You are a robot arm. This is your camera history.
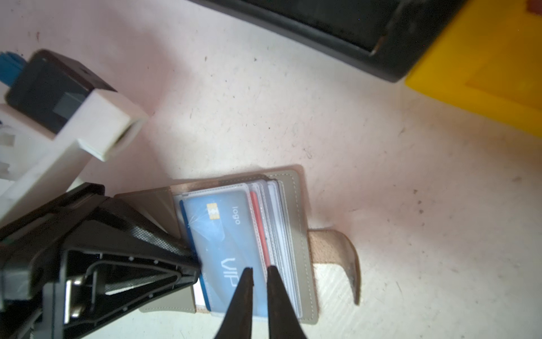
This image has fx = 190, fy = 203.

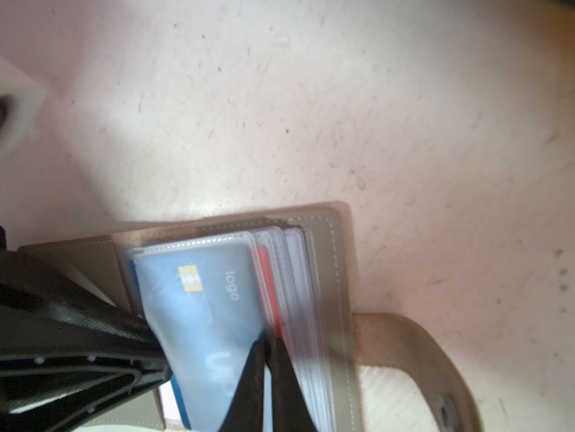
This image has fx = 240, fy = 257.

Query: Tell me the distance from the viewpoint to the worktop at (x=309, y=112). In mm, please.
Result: About 80 millimeters.
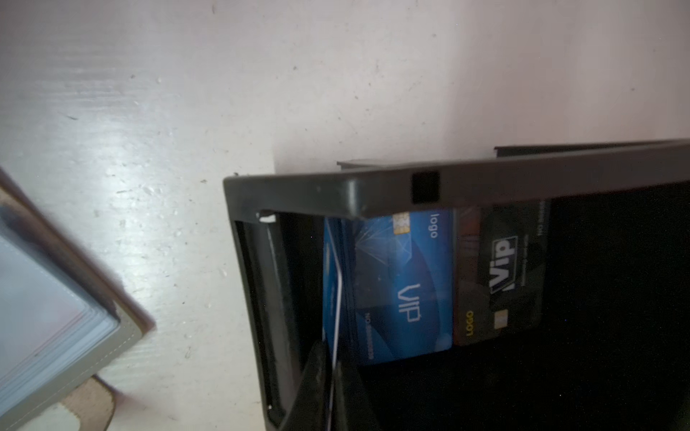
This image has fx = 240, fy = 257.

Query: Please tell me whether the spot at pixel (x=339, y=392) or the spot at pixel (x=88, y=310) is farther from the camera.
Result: The spot at pixel (x=88, y=310).
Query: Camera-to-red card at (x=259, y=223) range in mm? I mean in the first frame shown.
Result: About 130 millimeters.
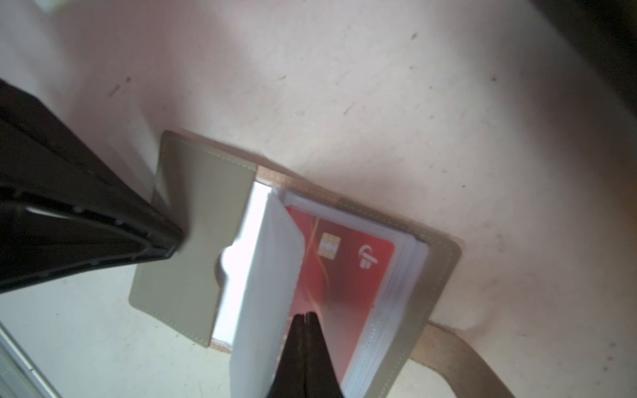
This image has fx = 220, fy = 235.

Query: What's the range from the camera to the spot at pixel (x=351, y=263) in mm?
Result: About 102 millimeters.
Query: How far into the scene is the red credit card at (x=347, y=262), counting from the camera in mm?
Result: About 103 millimeters.
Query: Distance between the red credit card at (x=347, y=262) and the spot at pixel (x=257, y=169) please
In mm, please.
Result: About 60 millimeters.
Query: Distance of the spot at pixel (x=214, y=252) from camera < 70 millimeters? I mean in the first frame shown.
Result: No.
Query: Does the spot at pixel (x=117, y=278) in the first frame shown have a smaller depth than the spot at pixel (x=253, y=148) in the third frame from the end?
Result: No.
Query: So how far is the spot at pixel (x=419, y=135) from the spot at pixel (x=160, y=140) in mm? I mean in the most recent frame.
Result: About 127 millimeters.
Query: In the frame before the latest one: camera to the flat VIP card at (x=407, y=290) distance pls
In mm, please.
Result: About 127 millimeters.
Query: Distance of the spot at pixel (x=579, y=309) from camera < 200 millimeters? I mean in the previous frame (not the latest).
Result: Yes.
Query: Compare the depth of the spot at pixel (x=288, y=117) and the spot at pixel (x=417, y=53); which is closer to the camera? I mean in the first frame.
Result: The spot at pixel (x=417, y=53).
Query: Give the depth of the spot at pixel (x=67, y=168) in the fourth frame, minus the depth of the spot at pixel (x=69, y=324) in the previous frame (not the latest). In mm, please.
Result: -33 millimeters.
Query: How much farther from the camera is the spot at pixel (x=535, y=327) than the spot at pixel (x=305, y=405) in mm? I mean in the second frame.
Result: About 24 millimeters.
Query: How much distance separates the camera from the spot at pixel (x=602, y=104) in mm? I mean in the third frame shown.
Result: About 146 millimeters.
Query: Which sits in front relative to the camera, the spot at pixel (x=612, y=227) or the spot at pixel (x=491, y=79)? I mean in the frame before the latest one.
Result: The spot at pixel (x=612, y=227).
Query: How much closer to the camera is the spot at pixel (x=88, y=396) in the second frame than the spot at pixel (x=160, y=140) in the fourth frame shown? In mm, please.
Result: 24 millimeters.
